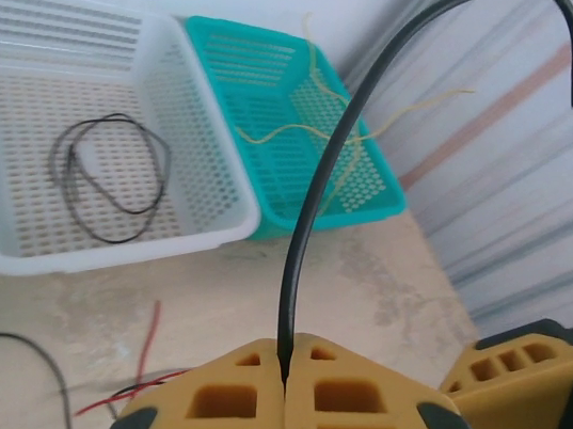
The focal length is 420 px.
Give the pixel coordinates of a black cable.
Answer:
(311, 195)

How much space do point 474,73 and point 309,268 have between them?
0.481 metres

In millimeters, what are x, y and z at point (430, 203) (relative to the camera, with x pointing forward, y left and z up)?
(844, -291, 23)

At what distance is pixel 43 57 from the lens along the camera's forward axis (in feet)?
1.660

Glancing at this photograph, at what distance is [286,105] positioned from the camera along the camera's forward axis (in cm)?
75.6

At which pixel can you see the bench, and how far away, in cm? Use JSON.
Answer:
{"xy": [391, 281], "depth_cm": 67.3}

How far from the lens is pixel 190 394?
0.226 feet

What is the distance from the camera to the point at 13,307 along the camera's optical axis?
37.9 cm

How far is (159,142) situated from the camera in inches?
21.68

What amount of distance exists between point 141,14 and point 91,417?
47.2 centimetres

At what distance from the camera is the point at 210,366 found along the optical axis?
0.253 ft

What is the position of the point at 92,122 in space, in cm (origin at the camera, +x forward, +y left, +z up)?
(51.3, 24.4, 11.6)

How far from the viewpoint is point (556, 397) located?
0.555ft

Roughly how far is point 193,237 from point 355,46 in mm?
699

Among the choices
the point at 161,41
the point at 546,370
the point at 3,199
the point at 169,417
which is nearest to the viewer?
the point at 169,417

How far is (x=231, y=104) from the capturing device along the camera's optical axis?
2.242 feet

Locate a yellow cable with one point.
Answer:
[303,127]

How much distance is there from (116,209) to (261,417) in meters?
0.458

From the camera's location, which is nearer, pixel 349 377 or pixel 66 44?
pixel 349 377
